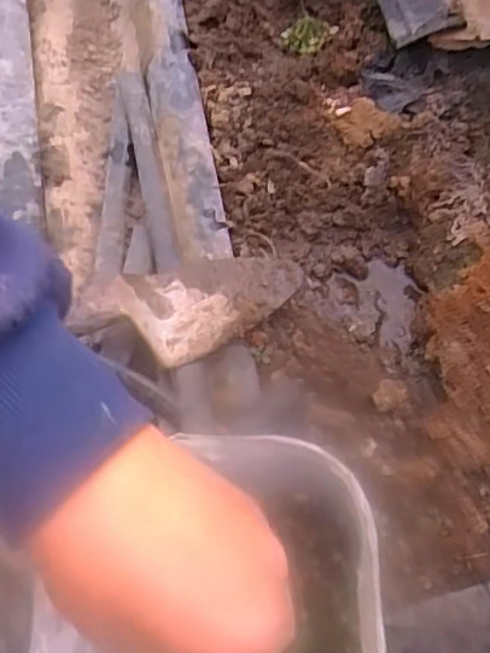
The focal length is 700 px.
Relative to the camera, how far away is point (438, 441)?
49.9cm

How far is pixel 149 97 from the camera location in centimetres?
64.5

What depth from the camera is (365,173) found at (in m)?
0.573

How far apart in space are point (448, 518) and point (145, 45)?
19.51 inches

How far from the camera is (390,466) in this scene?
1.665 ft

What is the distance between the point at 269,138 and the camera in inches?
24.00

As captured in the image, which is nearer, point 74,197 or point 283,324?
point 283,324

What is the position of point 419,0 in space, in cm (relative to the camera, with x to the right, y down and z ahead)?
(14.5, -27.1, 56.4)

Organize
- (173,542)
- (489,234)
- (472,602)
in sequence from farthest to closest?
(489,234)
(472,602)
(173,542)

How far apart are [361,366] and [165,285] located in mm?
169

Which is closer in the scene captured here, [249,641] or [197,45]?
[249,641]

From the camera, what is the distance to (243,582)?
22.5cm

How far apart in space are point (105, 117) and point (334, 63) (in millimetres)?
224

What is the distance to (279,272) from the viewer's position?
543 mm

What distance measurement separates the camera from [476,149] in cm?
55.1

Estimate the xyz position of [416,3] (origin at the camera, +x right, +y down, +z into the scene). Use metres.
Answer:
(0.143, -0.270, 0.566)

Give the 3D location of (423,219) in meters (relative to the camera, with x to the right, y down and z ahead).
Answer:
(0.145, -0.087, 0.558)

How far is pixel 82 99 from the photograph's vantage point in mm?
668

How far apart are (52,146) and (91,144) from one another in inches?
1.40

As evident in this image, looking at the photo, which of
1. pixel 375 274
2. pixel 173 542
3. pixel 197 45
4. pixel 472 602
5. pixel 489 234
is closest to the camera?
pixel 173 542

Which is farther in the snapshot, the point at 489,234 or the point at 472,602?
the point at 489,234

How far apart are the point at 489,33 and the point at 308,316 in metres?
0.270

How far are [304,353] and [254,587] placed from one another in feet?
1.028
